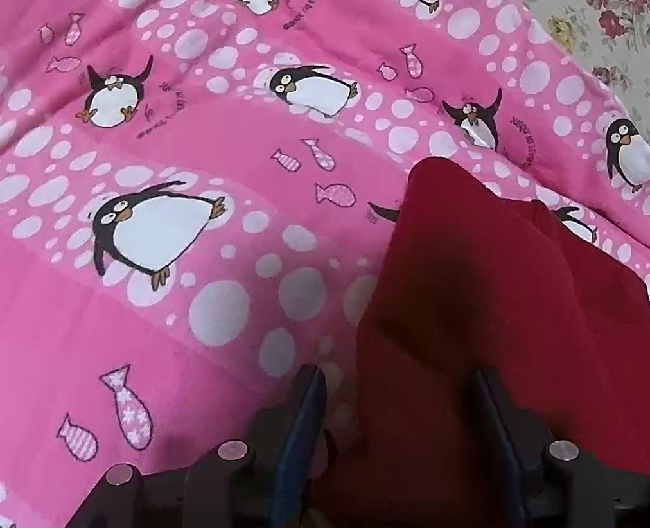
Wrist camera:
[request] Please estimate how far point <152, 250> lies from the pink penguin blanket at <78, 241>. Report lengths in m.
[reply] 0.033
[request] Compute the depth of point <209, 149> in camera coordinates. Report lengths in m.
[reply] 0.171
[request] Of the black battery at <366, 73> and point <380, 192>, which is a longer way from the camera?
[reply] Not in view.
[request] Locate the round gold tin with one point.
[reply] Not found.
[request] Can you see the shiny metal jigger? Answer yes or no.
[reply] No.
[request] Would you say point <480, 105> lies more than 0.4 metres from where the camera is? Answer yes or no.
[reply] No.
